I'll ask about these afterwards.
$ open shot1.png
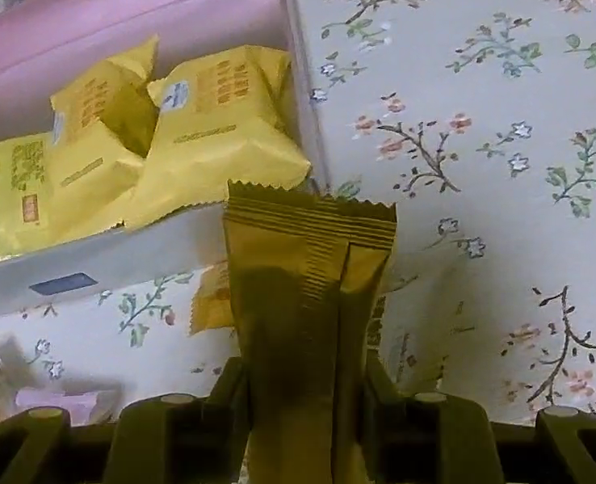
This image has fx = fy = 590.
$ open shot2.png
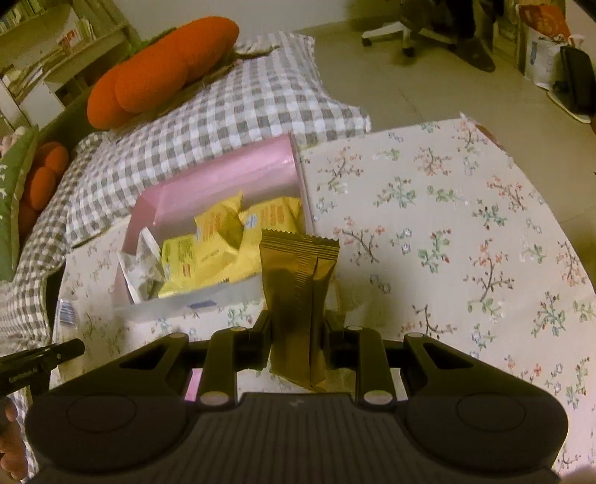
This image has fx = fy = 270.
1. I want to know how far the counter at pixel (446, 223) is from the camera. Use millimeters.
260 millimeters.
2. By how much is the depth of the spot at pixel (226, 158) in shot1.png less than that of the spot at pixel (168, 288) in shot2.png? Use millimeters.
58 millimeters.
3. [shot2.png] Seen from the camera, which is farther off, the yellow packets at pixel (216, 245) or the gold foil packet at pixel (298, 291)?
The yellow packets.
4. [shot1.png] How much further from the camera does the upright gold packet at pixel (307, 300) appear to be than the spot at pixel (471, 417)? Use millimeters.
29 millimeters.
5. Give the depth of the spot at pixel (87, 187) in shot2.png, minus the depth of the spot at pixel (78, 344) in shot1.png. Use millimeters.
141 millimeters.
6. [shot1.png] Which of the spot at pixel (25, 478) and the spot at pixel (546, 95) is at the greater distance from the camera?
The spot at pixel (546, 95).
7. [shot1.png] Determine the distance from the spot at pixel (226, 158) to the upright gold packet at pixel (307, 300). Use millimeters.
113 millimeters.
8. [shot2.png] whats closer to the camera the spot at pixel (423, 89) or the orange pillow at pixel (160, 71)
The orange pillow at pixel (160, 71).
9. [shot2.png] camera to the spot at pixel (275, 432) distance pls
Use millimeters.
46 millimeters.
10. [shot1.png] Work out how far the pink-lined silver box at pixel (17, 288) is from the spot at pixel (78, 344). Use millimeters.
40 millimeters.
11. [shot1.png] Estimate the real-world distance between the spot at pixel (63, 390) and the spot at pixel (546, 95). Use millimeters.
269 millimeters.
